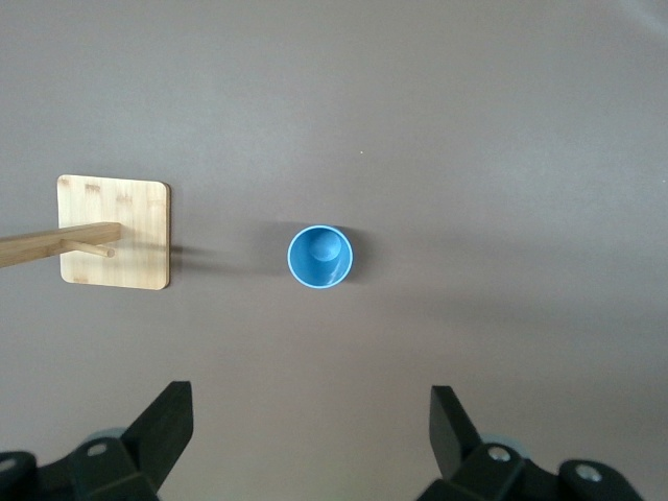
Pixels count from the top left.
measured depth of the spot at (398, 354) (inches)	24.5
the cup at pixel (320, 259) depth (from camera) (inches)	23.5
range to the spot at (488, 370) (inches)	24.5
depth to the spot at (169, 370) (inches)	24.9
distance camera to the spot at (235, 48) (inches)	21.7
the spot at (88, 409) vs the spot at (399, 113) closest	spot at (399, 113)
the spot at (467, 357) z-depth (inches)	24.4
